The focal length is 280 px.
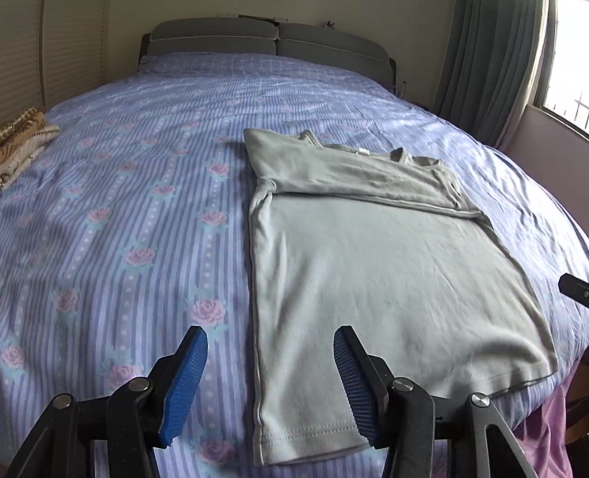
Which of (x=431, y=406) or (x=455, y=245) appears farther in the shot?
(x=455, y=245)

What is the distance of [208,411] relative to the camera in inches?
5.09

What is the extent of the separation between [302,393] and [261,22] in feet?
7.242

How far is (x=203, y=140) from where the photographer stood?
1.136 ft

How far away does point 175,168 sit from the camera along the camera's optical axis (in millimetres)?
274

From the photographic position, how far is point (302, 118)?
0.472 m

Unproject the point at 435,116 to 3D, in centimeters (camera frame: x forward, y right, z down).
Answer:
(130.6, 79.7, -69.1)

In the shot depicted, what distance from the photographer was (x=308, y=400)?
14.6cm

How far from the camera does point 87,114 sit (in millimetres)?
417

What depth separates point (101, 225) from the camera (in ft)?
0.629

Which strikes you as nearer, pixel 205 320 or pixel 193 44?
pixel 205 320

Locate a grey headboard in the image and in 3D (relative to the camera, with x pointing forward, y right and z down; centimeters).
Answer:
(274, 42), at (160.4, -10.7, -139.4)

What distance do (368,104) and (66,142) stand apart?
0.811 m

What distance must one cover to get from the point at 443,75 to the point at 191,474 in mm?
2911

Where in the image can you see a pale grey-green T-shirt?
(373, 270)

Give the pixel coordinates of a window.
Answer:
[586,67]

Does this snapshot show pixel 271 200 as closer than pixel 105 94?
Yes

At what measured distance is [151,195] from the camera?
233 mm

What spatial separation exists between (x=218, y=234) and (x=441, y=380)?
0.682ft

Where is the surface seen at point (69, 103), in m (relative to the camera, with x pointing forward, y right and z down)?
(0.556, -0.656, -0.432)
